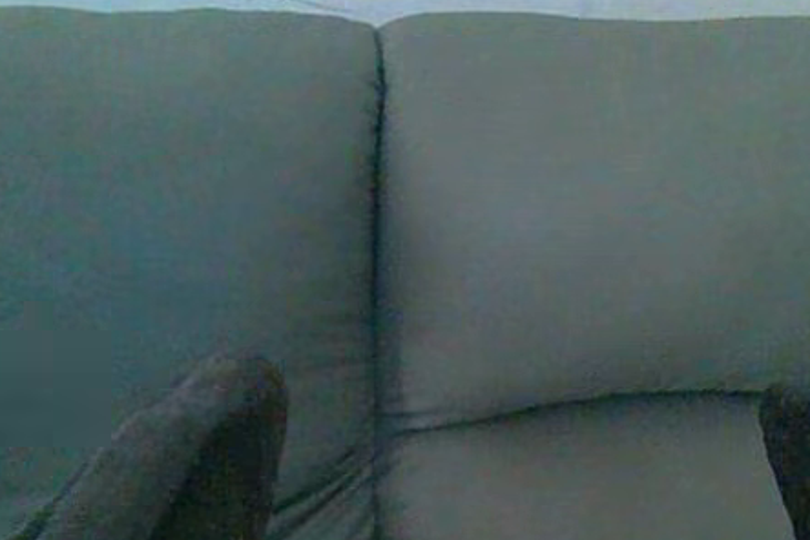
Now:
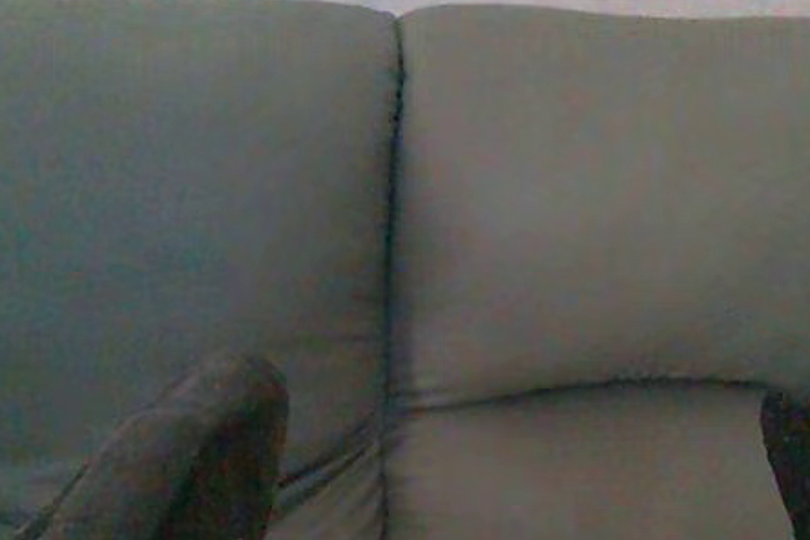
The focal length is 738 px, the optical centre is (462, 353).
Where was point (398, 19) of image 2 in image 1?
[377, 29]
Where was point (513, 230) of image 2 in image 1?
[503, 243]
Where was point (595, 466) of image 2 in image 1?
[595, 485]
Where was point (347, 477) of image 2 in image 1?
[337, 504]
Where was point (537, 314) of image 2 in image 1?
[530, 329]
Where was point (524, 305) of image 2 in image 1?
[516, 320]
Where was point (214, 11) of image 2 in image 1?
[186, 25]
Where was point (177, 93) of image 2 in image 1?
[148, 111]
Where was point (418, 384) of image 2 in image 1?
[409, 405]
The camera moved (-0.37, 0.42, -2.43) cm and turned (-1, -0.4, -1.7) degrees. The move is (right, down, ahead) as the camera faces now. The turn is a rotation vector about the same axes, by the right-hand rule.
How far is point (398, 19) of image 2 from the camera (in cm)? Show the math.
In image 1: (377, 29)
Lens distortion: small
Corrected for the turn = (377, 29) rotated by (1, 0.4, 1.7) degrees = (391, 11)
Disparity in y = 11 − 19 = -8 px, too small to triangulate
Depth by eye ≈ 66.6 cm
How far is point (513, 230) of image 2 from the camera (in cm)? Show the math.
In image 1: (503, 243)
Lens distortion: small
Corrected for the turn = (503, 243) rotated by (1, 0.4, 1.7) degrees = (512, 231)
Disparity in x = 512 − 513 = -1 px, too small to triangulate
Depth by eye ≈ 61.5 cm
